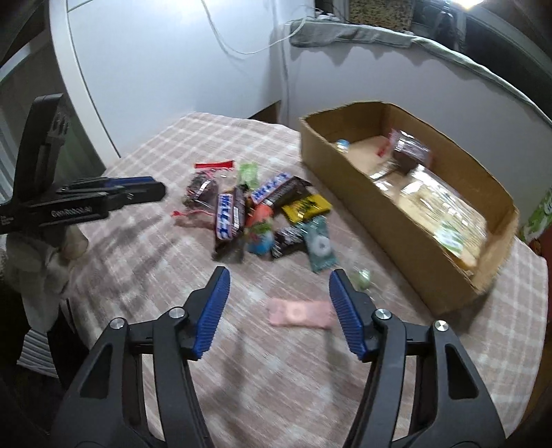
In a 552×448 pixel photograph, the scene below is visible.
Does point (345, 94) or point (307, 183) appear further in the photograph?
point (345, 94)

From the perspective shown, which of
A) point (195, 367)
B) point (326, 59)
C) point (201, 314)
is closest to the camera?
point (201, 314)

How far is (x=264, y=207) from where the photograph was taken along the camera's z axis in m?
0.205

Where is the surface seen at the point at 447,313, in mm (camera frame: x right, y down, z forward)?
(142, 79, 121)

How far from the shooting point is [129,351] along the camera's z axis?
0.052 m

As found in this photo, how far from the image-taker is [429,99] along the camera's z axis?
0.425m

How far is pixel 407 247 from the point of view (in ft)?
0.477

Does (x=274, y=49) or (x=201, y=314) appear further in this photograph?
(x=274, y=49)

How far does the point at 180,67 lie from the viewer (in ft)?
1.230

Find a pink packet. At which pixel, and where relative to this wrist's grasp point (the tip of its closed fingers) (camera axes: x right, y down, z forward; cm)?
(300, 312), offset (1.8, 3.8, 2.8)

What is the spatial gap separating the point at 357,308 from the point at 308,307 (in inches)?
3.55

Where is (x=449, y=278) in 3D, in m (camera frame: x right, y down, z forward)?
(0.122, 0.043, 0.109)

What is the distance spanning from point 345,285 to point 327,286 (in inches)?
3.29

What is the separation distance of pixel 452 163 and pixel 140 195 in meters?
0.357

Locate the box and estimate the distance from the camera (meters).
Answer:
[407, 220], 0.133 meters

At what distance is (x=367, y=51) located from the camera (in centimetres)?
43.9

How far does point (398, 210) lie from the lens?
0.454 feet

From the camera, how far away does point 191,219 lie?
23.1cm
